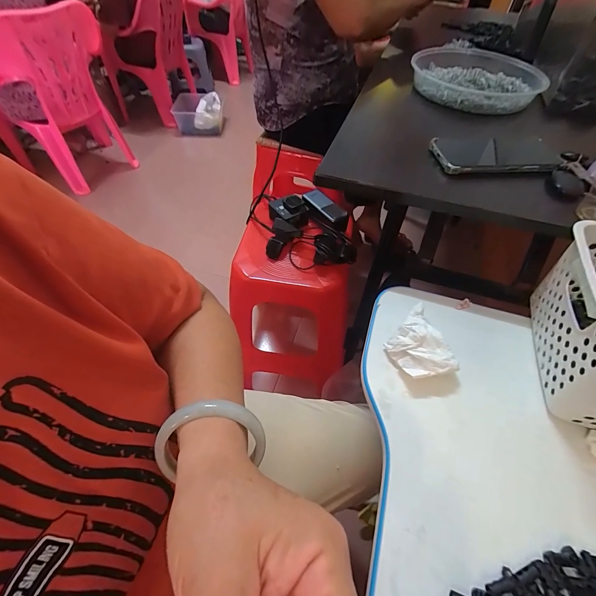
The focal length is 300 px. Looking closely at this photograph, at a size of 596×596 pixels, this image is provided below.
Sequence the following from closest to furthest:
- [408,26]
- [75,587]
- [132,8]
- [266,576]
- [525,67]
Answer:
1. [266,576]
2. [75,587]
3. [525,67]
4. [408,26]
5. [132,8]

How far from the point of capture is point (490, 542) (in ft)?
0.774

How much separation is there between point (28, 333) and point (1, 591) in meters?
0.130

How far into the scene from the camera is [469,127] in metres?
0.520

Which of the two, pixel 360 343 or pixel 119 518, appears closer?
pixel 119 518

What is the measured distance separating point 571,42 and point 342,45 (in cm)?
53.6

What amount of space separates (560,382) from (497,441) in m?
0.086

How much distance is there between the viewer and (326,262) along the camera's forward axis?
665mm

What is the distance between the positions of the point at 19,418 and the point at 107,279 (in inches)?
3.95

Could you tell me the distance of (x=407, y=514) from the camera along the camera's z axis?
25.2 centimetres

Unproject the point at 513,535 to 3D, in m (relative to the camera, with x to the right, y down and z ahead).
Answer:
(0.180, 0.198, 0.240)

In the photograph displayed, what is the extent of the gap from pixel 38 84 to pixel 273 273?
1.604 m

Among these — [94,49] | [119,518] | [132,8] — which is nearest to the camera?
[119,518]

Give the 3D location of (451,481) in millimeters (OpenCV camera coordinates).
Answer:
(142, 168, 267)

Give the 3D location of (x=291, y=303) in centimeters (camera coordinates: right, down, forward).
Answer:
(-1.2, 1.3, 69.1)

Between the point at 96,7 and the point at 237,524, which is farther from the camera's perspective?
the point at 96,7

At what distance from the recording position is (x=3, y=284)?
17.1cm

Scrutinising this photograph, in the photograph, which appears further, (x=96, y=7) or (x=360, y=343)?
(x=96, y=7)

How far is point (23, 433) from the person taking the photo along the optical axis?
0.545 feet

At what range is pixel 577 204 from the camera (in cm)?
37.2

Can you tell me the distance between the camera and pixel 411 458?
0.279m

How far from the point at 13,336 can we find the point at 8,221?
6.4cm

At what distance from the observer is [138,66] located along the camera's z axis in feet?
6.919
